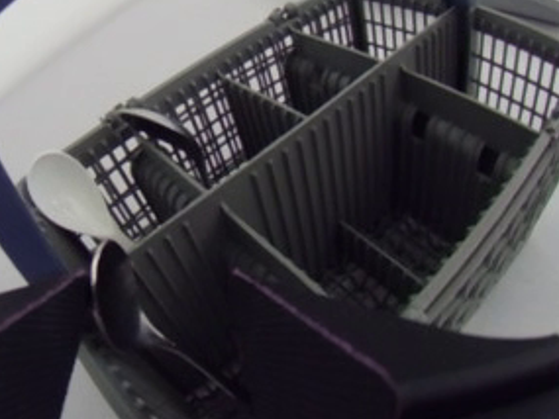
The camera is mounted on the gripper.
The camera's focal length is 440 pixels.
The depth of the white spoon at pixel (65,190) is 0.16m.
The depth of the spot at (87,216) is 0.17m.
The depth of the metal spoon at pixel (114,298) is 0.12m.
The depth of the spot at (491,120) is 0.16m.
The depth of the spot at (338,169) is 0.18m.
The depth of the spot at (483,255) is 0.12m.
